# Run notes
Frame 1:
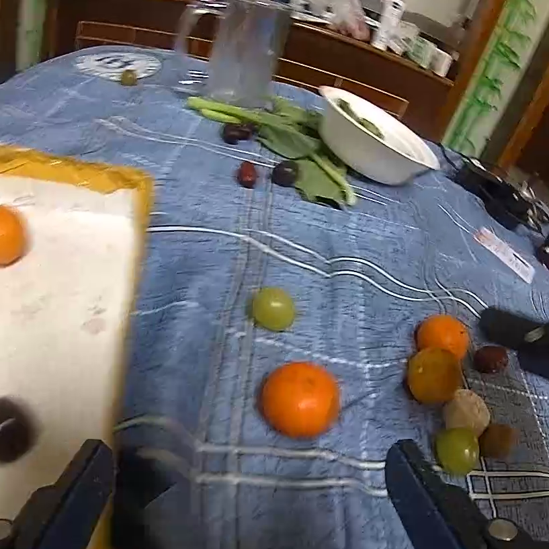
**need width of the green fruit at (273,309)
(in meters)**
0.027

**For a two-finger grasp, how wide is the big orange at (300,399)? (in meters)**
0.038

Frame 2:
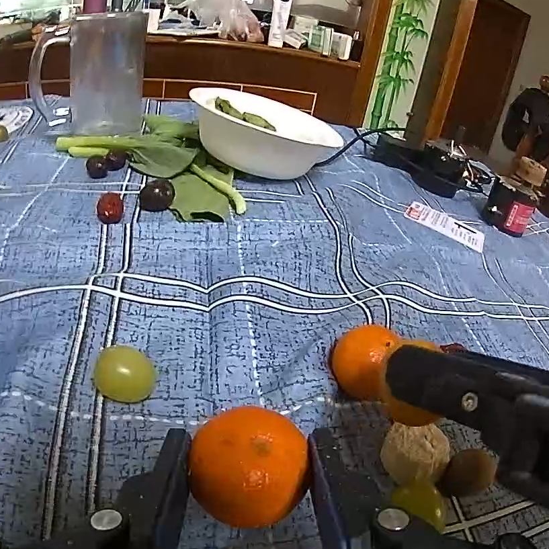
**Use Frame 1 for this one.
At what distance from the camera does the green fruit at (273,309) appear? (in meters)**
0.225

